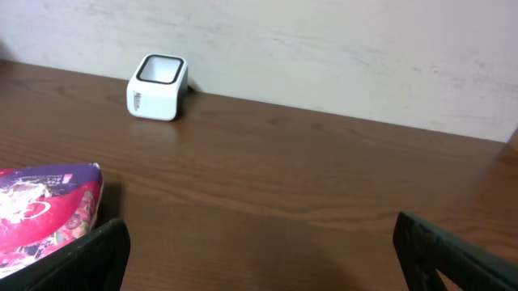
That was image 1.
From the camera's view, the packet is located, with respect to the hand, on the left.
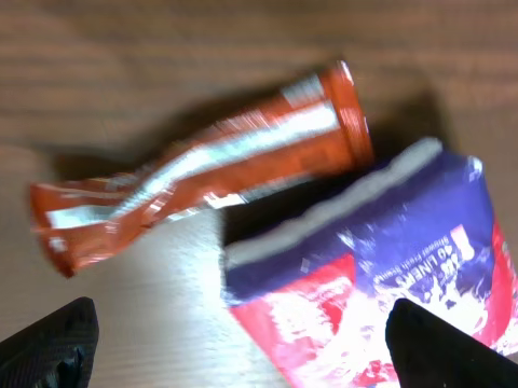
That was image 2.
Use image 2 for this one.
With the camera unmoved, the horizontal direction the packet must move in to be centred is left.
